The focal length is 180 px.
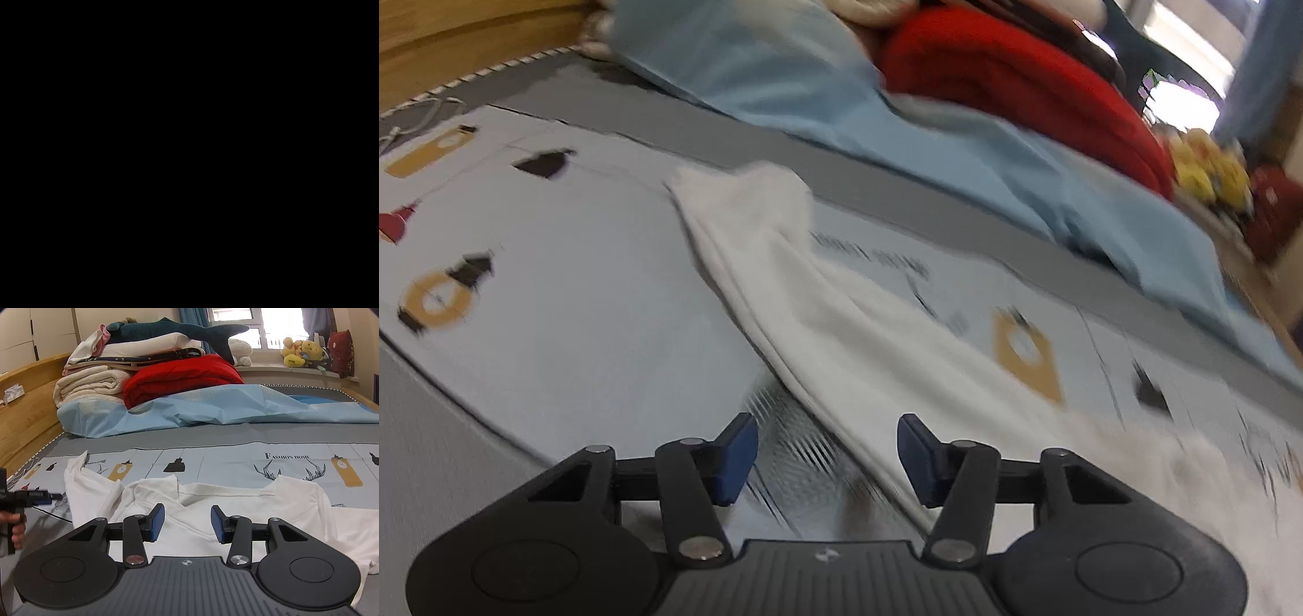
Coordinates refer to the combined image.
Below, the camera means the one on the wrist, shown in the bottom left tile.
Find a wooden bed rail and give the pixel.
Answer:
(25,419)

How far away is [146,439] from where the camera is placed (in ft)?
2.152

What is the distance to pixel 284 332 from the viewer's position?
1.338 meters

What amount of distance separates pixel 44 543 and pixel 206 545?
0.387m

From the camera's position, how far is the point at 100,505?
0.388 metres

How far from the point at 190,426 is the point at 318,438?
46.6 cm

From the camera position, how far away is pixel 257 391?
58.8 cm

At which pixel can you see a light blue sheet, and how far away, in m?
[213,407], 0.657 m

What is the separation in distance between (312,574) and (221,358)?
0.967 meters

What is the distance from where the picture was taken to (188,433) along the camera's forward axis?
629 millimetres

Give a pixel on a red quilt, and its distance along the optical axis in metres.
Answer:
[182,377], 0.667 metres

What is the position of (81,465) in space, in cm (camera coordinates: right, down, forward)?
(-39.9, -0.3, 58.4)

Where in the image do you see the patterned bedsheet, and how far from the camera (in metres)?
[236, 459], 0.440 metres

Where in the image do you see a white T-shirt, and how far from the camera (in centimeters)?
[228,502], 33.1 centimeters

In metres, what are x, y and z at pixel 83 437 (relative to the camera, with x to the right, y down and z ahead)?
(-0.585, -0.161, 0.864)

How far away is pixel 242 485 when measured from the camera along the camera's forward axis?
14.23 inches

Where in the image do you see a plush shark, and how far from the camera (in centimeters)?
(175,328), 73.9 centimeters

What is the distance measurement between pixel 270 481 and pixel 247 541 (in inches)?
12.67

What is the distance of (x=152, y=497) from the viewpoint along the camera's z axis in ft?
1.135

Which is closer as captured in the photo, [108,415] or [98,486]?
[98,486]

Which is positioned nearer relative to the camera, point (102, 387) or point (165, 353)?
point (165, 353)

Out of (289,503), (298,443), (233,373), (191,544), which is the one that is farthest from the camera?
(233,373)

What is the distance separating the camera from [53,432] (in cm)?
97.4
